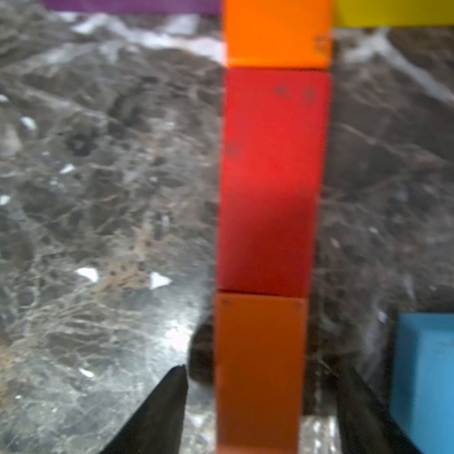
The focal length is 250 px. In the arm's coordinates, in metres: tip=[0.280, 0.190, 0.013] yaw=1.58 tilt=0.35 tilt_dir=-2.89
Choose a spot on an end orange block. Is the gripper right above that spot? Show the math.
End orange block: pixel (259, 370)
Spot straight below the gripper: (260, 378)
Error right in the picture ≈ 0.001 m
Error up in the picture ≈ 0.010 m
Picture right, in the arm's axes = (cos(yaw), sin(yaw)) = (cos(1.58), sin(1.58)) = (-0.009, 1.000)
Picture up, in the arm's axes = (-sin(yaw), cos(yaw)) = (-1.000, -0.009)
Move = error right × picture right + error up × picture up = 0.001 × (-0.009, 1.000) + 0.010 × (-1.000, -0.009) = (-0.010, 0.001) m
New position = tip + move = (0.280, 0.190) + (-0.010, 0.001) = (0.270, 0.191) m
Distance to move = √((-0.010)² + 0.001²) = 0.010 m
Lined up (within 0.02 m)? 0.010 < 0.02, so yes
